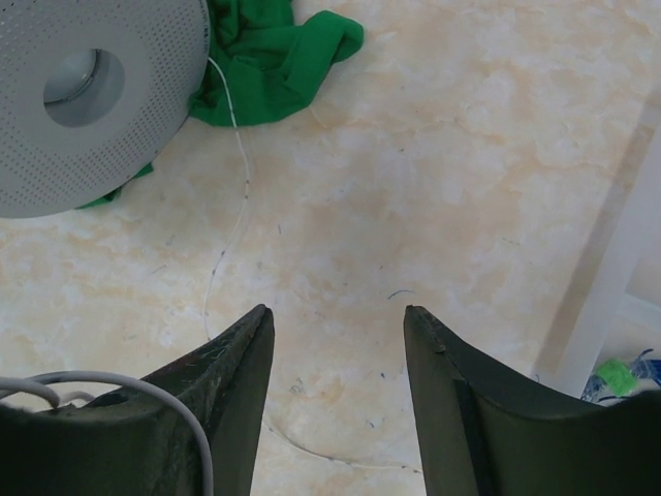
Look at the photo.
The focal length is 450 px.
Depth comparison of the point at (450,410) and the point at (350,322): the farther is the point at (350,322).
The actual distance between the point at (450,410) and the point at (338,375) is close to 24 centimeters.
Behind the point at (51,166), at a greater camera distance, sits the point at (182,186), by 8 centimeters.
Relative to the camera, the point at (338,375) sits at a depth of 32 centimeters.
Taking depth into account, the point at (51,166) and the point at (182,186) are 10 centimeters apart.
